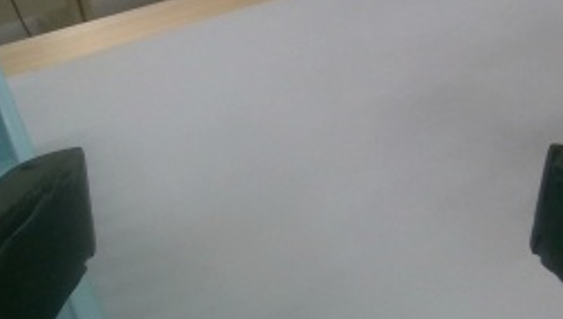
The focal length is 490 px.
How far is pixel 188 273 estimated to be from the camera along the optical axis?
22.6cm

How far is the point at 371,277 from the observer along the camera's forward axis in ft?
0.742

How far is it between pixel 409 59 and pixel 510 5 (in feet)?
0.477

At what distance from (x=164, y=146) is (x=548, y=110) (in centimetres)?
25.0

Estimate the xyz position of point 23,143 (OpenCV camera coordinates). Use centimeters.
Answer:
(-9.0, -0.5, 16.5)

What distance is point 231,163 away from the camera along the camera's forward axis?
0.281m

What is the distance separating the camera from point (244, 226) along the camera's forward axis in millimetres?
248

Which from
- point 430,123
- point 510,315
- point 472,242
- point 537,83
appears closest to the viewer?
point 510,315

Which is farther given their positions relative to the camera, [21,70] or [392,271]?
[21,70]

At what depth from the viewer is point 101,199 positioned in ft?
0.851

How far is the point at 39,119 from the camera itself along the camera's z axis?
0.311m

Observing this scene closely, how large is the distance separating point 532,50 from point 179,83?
0.274m

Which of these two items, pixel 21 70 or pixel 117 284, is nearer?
pixel 117 284

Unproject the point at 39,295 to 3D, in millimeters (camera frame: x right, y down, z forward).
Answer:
(-36, 20, 72)

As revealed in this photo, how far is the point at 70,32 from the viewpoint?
1.442 feet

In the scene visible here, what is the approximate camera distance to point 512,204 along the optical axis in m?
0.260

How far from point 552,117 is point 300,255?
0.655 ft

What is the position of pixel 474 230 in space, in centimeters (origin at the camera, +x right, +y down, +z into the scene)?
(9.6, 3.5, 24.8)

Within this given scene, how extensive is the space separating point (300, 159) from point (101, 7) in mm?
1409

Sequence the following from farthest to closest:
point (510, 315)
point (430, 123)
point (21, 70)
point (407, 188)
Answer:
point (21, 70), point (430, 123), point (407, 188), point (510, 315)

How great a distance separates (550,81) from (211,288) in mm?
281

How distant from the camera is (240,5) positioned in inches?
19.12

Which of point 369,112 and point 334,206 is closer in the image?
point 334,206
